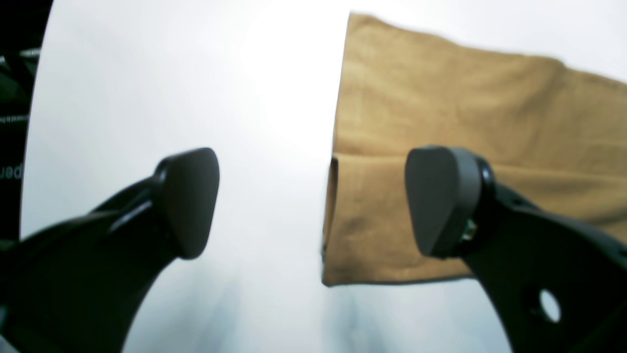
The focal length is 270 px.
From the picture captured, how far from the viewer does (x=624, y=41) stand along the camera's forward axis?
22.3 cm

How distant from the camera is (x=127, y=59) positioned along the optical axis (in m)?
0.238

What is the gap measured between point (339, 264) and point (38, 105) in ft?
0.998

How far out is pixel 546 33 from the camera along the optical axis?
0.227 m

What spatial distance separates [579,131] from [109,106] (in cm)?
40.7

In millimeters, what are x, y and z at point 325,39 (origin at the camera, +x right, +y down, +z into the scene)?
(6, -123, 233)

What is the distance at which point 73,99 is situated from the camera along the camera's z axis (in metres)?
0.236

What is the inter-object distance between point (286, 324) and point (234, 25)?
25.9 centimetres

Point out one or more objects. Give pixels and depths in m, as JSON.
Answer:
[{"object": "shirt", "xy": [441, 98], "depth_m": 0.226}]

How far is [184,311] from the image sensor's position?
214 mm

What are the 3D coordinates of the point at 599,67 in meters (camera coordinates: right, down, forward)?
(0.242, -0.096, 0.224)

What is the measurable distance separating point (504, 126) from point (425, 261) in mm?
132

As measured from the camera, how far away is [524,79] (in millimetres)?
225

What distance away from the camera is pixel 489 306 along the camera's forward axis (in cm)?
20.6

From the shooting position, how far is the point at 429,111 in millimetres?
226

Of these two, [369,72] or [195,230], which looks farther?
[369,72]

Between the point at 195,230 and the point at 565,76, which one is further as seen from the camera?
the point at 565,76
